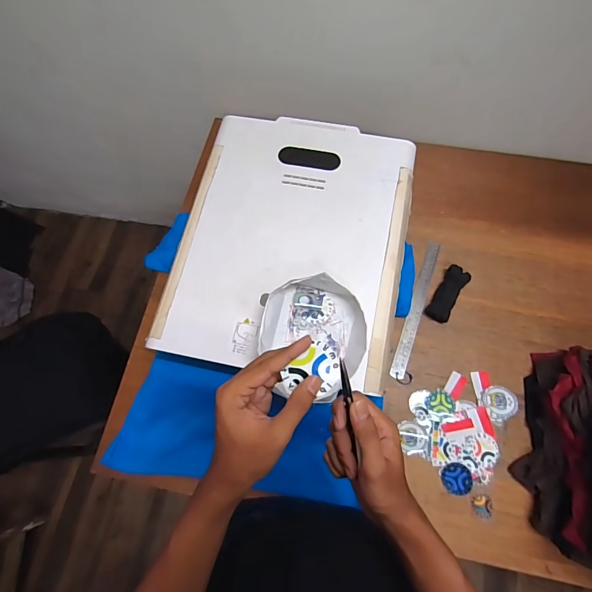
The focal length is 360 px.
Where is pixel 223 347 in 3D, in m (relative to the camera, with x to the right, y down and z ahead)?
(-0.121, 0.086, 0.594)

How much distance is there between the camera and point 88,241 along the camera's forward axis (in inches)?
71.59

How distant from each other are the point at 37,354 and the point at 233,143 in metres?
0.856

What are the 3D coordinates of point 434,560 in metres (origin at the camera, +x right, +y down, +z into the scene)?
(0.132, 0.251, 0.339)

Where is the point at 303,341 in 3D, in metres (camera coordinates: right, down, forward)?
(0.007, 0.043, 0.338)

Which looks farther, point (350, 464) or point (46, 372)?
point (46, 372)

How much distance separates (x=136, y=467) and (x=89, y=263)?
1.408 m

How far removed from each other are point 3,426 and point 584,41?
167.6 cm

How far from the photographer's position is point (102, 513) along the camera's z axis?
4.415 ft

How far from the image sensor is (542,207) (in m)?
0.845

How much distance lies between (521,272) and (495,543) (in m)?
0.535

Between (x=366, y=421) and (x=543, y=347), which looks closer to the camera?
(x=366, y=421)

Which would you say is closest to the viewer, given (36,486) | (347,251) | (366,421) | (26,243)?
(366,421)

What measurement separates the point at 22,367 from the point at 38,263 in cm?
93.6

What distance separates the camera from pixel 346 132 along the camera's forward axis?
731 millimetres

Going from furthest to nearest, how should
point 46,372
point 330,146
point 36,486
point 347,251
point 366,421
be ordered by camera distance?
point 36,486 > point 46,372 > point 330,146 > point 347,251 > point 366,421

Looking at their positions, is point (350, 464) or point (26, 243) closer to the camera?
point (350, 464)

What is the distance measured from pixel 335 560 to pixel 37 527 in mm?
1472

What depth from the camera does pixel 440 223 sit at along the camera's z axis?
2.775 ft

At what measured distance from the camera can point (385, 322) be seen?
23.66 inches

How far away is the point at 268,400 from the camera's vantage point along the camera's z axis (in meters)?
0.374

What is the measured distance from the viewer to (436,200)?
86.2 centimetres

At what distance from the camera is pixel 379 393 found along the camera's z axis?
56.7 cm
